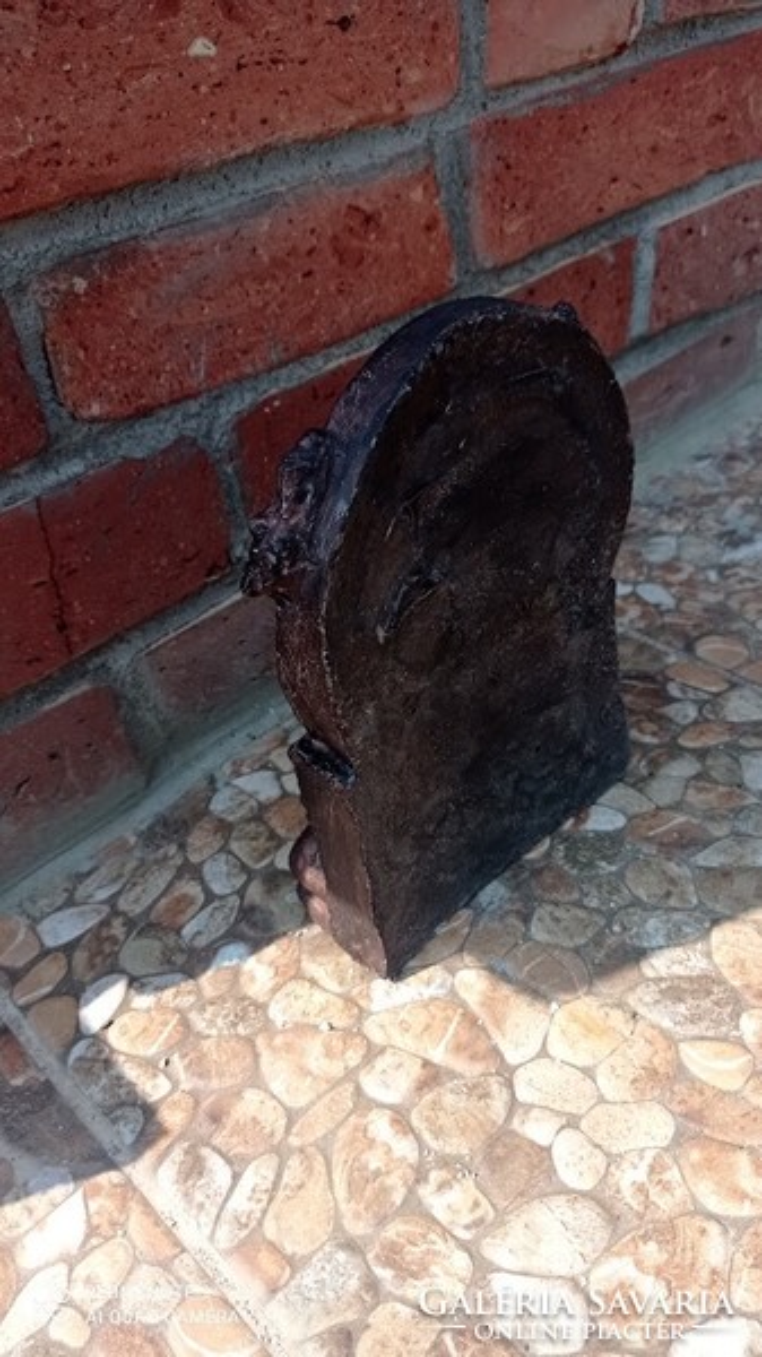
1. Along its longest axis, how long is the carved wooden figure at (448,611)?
Roughly 0.275 m at its longest.
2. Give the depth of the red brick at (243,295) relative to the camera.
It's 0.864 m away.
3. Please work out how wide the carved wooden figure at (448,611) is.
Around 0.151 m across.
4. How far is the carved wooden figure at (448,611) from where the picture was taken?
The depth is 0.780 m.
